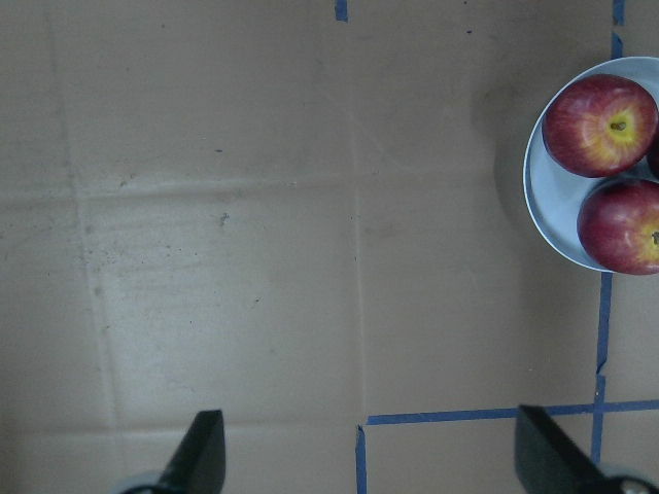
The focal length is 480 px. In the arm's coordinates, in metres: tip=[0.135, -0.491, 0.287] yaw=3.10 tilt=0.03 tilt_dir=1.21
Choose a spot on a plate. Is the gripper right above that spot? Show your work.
Plate: pixel (554, 192)
Where the gripper would land: (348, 271)
Error right in the image ≈ 0.186 m
Error up in the image ≈ 0.071 m
Image right, in the arm's axes = (cos(yaw), sin(yaw)) = (cos(3.10), sin(3.10)) = (-0.999, 0.042)
Image up, in the arm's axes = (-sin(yaw), cos(yaw)) = (-0.042, -0.999)
Move = error right × image right + error up × image up = 0.186 × (-0.999, 0.042) + 0.071 × (-0.042, -0.999) = (-0.189, -0.063) m
New position = tip + move = (0.135, -0.491) + (-0.189, -0.063) = (-0.054, -0.554) m
Length of the move = √((-0.189)² + (-0.063)²) = 0.199 m
Lined up (within 0.02 m)? 0.199 ≥ 0.02, so no
